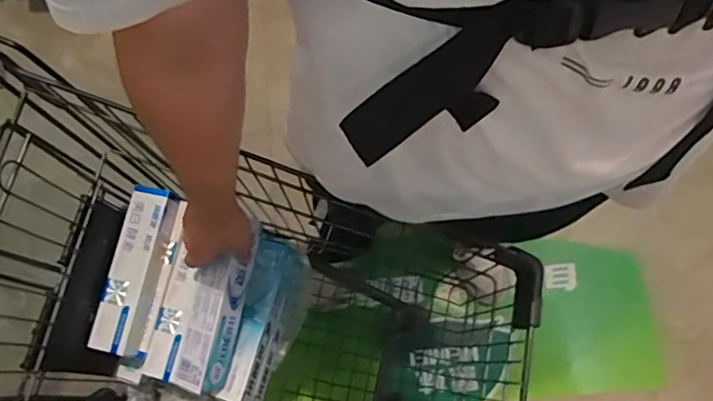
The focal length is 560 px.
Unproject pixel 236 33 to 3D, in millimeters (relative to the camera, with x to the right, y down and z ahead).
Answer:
(-88, -121, 401)

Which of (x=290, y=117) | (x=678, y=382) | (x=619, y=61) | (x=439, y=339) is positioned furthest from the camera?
(x=678, y=382)

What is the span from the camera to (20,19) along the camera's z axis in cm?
146.5

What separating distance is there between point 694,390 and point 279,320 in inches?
42.24

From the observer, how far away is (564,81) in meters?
0.32

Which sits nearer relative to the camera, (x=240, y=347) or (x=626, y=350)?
(x=240, y=347)

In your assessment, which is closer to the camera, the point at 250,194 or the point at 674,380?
the point at 250,194

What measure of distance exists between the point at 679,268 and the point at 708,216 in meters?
0.16

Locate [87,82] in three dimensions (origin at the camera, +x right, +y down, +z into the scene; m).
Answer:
(-0.728, -0.316, 1.446)

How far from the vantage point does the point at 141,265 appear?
2.404 ft

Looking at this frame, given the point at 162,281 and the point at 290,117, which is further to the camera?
the point at 162,281

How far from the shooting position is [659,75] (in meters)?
0.32

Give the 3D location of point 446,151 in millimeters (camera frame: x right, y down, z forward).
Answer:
(62, -35, 407)

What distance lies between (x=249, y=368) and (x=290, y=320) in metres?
0.13

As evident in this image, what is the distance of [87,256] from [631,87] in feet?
2.11

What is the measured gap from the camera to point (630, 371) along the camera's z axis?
4.565 feet

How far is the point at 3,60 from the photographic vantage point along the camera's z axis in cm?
57.7

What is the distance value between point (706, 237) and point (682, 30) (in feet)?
4.61

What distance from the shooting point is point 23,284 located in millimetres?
628

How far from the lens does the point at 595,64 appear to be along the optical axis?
0.31 meters

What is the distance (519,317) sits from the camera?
2.239 feet

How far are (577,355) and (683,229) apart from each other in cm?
43.7

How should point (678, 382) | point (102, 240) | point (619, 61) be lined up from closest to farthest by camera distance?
point (619, 61)
point (102, 240)
point (678, 382)
